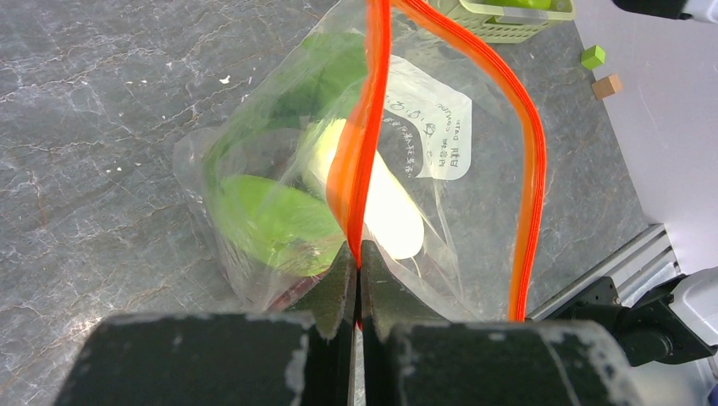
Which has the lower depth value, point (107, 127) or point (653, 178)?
point (107, 127)
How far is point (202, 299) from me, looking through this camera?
11.7 inches
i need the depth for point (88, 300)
10.3 inches
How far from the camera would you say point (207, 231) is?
12.1 inches
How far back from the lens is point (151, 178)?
11.6 inches
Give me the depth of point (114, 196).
11.0 inches
